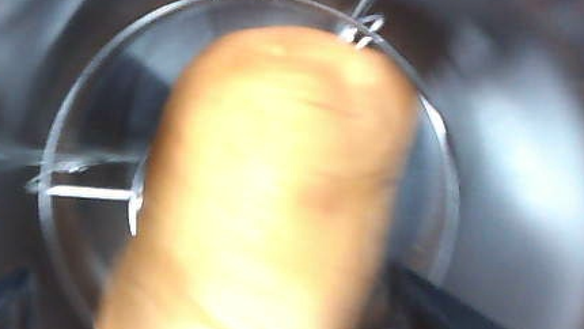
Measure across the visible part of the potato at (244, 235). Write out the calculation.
Physical size: about 5.3 cm
Endpoints: (140, 200), (375, 281)
Size in the image = sqrt((375 - 140)^2 + (281 - 200)^2) = 249 px
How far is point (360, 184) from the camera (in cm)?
12.1
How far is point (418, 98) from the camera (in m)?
0.145
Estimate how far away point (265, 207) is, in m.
0.118
